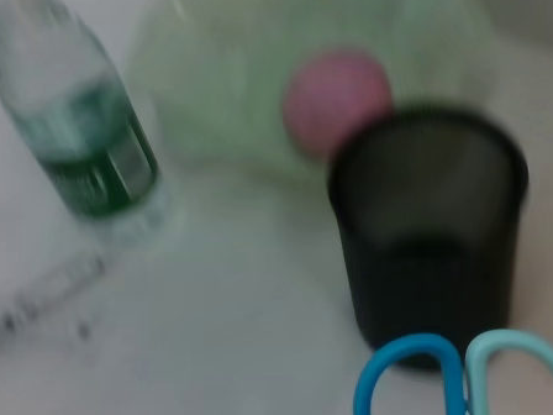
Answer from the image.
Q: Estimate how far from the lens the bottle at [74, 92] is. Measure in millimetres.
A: Its depth is about 367 millimetres.
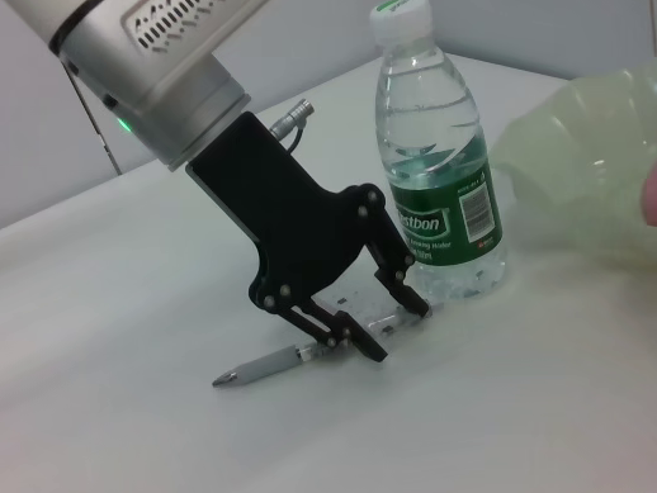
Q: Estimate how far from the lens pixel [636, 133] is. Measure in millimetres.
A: Its depth is about 542 millimetres.
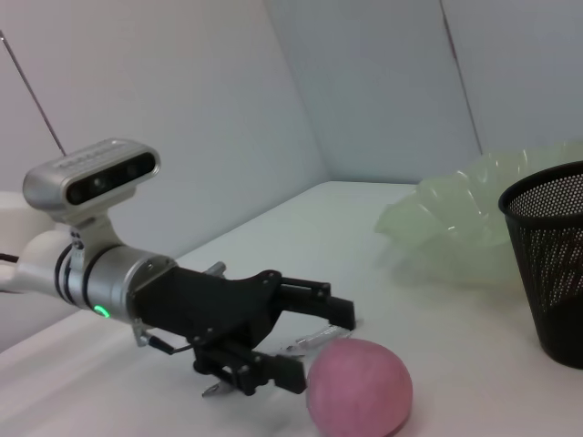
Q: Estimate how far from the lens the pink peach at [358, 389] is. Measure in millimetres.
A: Its depth is about 321 millimetres.
